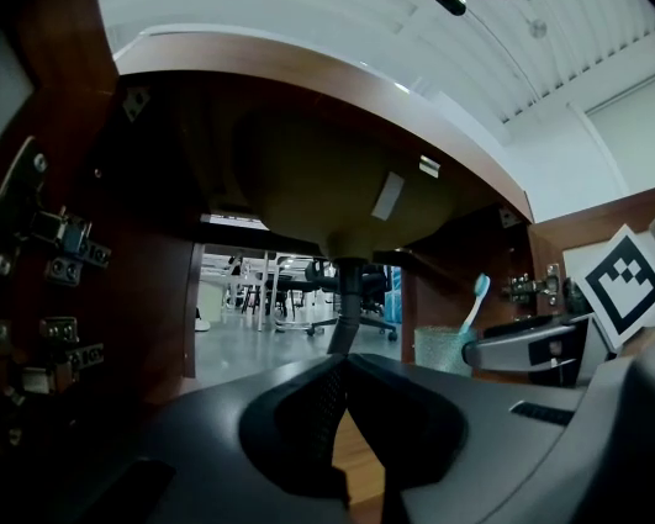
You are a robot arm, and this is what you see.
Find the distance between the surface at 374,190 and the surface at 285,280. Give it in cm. That's roughly 144.5 cm.
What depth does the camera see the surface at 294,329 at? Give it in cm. Estimated at 153.7 cm.
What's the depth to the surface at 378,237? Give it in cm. Estimated at 27.5 cm.
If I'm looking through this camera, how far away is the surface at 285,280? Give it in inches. Around 62.1 in.
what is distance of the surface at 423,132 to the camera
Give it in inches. 4.8 in from the camera.
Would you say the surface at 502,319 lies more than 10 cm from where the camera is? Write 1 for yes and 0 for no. 1
